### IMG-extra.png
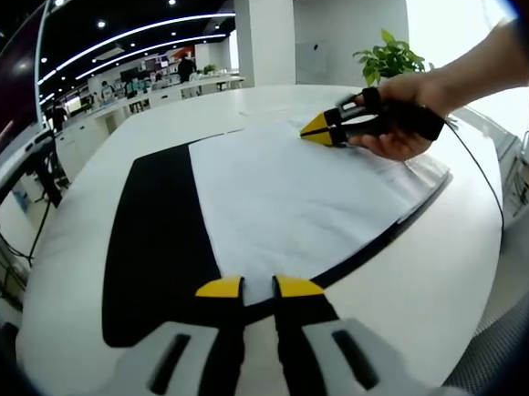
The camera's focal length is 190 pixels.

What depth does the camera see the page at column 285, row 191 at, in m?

0.195 m

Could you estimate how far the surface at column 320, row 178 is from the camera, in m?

0.207 m

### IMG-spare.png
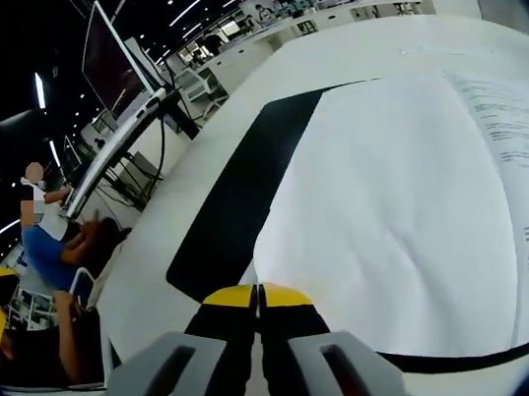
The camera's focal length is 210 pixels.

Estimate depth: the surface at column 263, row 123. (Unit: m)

0.301 m

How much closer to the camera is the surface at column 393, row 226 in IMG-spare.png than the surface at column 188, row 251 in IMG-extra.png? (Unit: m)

0.034 m

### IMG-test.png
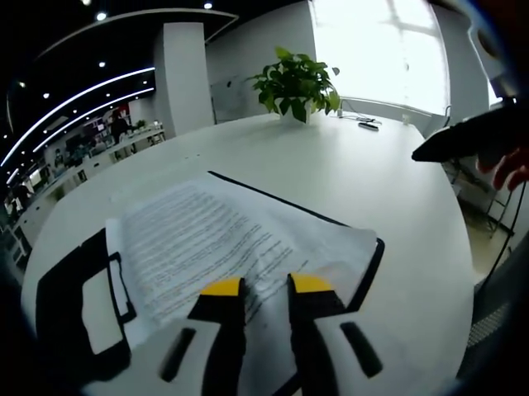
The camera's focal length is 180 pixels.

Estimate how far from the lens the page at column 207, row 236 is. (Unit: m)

0.160 m

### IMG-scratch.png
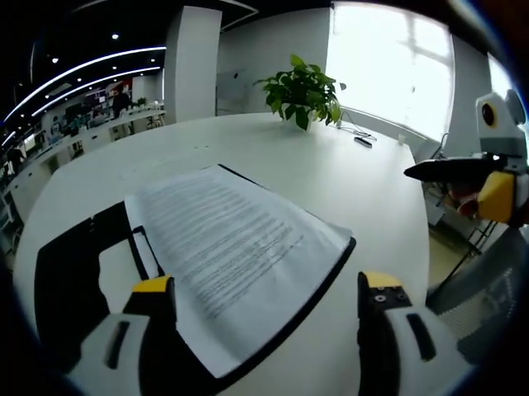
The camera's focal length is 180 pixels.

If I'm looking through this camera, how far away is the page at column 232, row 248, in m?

0.179 m

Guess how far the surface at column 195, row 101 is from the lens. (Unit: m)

2.297 m

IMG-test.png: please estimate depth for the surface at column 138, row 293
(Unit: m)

0.103 m

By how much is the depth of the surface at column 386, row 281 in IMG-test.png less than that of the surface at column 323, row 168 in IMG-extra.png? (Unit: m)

0.114 m

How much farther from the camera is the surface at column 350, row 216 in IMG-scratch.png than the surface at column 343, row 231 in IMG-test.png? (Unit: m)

0.114 m

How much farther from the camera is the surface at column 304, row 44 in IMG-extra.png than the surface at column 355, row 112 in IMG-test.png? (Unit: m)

0.845 m

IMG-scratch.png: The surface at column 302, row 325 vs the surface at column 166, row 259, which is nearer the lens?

the surface at column 302, row 325

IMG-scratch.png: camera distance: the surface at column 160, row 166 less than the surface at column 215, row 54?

yes

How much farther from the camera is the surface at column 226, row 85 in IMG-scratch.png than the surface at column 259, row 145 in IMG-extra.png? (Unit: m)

2.592 m

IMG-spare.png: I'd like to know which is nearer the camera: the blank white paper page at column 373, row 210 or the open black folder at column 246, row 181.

the blank white paper page

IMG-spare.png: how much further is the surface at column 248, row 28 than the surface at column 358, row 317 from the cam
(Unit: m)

3.984 m

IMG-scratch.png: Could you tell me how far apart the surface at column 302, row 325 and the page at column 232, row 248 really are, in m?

0.107 m

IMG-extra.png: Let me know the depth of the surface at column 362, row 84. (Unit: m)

2.140 m

